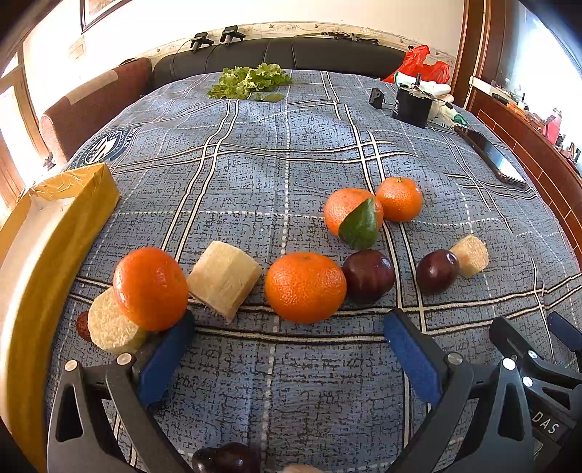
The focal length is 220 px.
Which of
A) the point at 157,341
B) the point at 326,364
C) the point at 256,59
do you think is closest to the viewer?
the point at 157,341

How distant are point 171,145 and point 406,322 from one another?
0.28 meters

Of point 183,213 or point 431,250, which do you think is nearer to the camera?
point 431,250

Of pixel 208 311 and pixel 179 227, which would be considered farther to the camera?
pixel 179 227

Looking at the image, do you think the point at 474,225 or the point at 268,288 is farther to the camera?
the point at 474,225

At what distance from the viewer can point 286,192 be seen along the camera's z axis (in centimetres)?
16.4

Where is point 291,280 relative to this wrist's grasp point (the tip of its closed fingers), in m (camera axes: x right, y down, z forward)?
(0.001, -0.020, -0.037)

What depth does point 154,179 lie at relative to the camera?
18.7 cm

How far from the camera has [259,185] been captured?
0.561 feet

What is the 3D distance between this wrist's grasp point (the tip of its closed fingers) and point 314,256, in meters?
0.04

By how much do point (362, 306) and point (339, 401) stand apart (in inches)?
2.11

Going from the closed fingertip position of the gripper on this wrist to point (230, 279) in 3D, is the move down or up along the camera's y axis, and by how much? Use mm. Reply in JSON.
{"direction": "up", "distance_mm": 18}

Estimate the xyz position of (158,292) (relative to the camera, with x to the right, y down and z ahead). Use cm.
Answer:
(-5.0, 1.8, 7.3)

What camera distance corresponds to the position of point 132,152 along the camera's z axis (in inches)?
8.97

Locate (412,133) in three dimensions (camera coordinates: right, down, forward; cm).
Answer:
(16.0, -14.5, 23.4)

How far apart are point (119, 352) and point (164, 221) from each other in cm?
10.7

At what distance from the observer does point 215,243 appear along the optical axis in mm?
109

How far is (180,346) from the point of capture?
88mm

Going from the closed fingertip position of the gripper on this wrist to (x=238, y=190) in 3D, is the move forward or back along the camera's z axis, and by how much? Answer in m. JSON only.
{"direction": "forward", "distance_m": 0.042}

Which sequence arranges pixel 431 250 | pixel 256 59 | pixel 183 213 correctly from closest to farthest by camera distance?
1. pixel 431 250
2. pixel 183 213
3. pixel 256 59

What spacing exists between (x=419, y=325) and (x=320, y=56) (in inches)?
57.33

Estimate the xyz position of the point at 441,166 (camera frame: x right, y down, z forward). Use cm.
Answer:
(17.5, -9.0, 20.4)

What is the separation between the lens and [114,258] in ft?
0.44

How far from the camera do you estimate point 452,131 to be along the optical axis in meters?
0.28

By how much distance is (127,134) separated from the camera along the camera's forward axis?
24.9 centimetres

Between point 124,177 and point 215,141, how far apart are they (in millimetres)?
116

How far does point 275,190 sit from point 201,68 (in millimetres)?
1459
